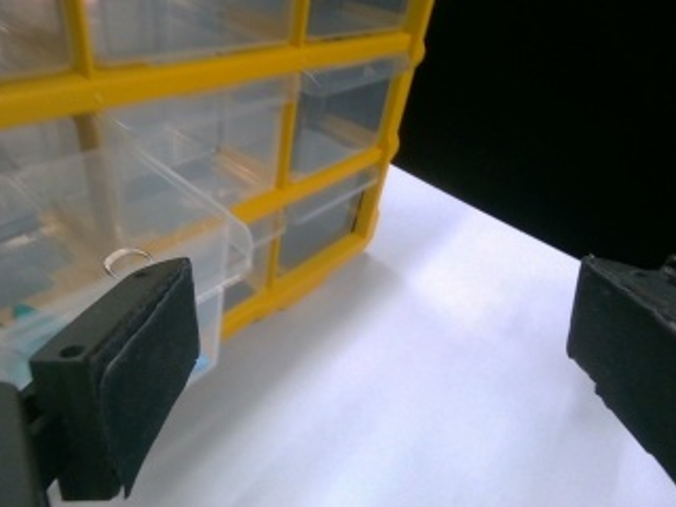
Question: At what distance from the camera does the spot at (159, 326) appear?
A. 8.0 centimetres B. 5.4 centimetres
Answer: A

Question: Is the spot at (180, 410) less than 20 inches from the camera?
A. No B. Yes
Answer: B

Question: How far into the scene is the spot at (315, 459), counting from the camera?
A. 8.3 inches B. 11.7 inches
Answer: B

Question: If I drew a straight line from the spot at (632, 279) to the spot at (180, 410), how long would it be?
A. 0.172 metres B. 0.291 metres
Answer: B

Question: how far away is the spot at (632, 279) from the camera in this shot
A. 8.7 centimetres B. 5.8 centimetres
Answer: A

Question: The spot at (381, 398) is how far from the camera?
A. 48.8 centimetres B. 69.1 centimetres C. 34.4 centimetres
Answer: C

